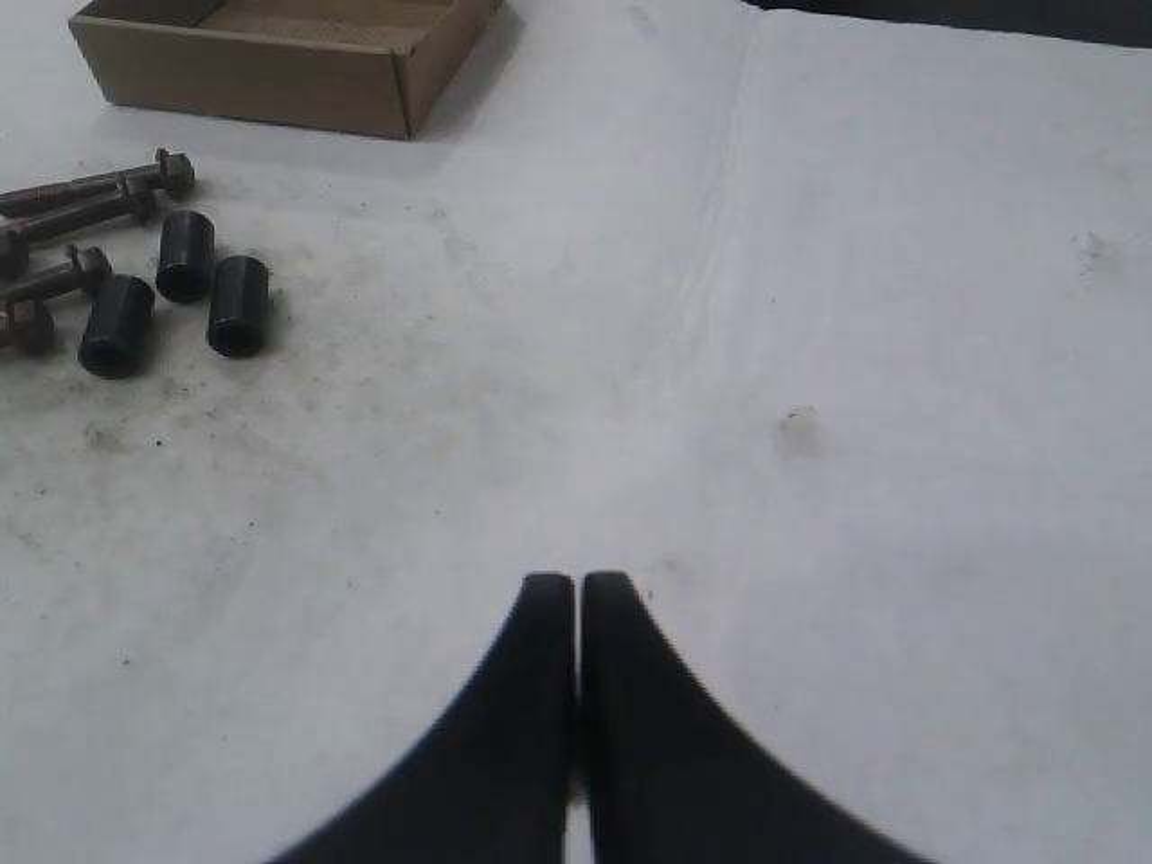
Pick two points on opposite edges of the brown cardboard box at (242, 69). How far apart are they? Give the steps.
Real size ≈ 16.2 cm
Opposite edges: (92, 69), (456, 69)
Apparent size = 456 - 92 = 364 px
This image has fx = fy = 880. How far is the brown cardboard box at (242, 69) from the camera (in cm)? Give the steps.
Distance = focal length × real size / apparent size = 880 × 16.2 / 364 = 39.2 cm
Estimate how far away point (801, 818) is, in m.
0.065
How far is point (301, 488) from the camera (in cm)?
26.3
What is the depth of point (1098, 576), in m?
0.241
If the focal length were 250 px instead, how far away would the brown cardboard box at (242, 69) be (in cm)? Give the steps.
Distance = focal length × real size / apparent size = 250 × 16.2 / 364 = 11.1 cm
